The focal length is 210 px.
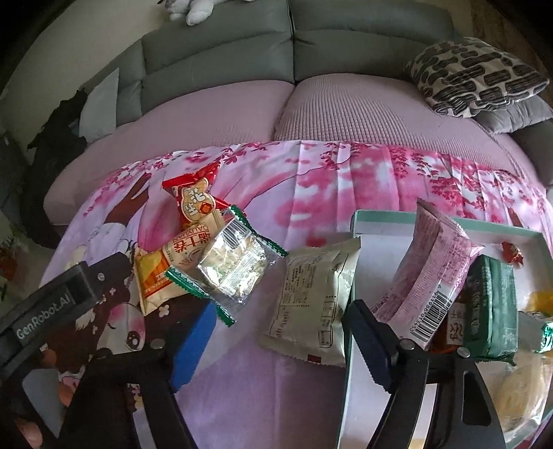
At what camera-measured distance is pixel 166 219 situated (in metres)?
0.219

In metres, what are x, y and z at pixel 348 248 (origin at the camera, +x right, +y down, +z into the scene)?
(0.047, 0.003, 0.141)

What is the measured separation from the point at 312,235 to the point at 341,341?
10.0cm

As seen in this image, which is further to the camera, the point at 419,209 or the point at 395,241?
the point at 395,241

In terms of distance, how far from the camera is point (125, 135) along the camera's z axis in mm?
541

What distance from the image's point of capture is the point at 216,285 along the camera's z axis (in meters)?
0.141

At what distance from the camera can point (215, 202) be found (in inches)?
7.45

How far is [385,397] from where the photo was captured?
0.103 metres

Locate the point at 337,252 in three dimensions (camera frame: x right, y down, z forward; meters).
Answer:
(0.039, 0.006, 0.142)

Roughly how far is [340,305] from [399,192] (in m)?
0.152

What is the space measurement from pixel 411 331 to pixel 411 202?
13.9 cm

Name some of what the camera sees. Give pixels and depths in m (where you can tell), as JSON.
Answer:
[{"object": "pink cover", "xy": [346, 114], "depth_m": 0.323}, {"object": "patterned pillow", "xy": [474, 76]}, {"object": "green packet", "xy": [491, 311]}, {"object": "red packet", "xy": [194, 204], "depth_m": 0.182}, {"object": "red candy", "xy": [512, 252]}, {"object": "pink packet", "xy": [429, 276], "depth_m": 0.101}]

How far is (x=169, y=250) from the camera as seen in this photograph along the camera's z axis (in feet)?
0.516

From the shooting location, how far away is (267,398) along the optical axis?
11.7 cm

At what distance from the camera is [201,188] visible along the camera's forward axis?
0.180 metres

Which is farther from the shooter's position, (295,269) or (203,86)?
(203,86)

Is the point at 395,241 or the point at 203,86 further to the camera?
the point at 203,86

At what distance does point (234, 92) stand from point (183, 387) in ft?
2.364
